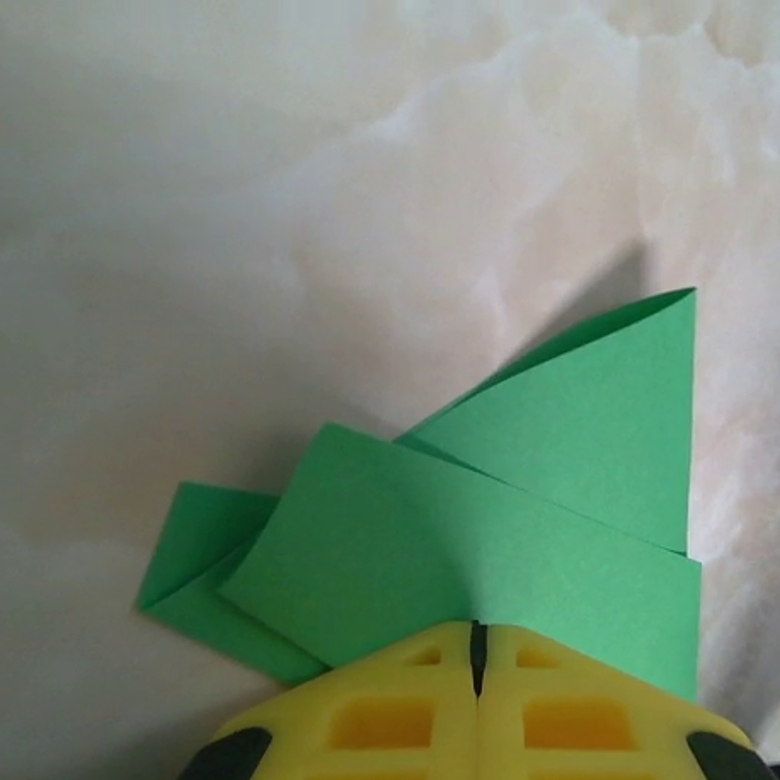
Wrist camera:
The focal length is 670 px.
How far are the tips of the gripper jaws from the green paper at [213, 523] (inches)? 2 inches
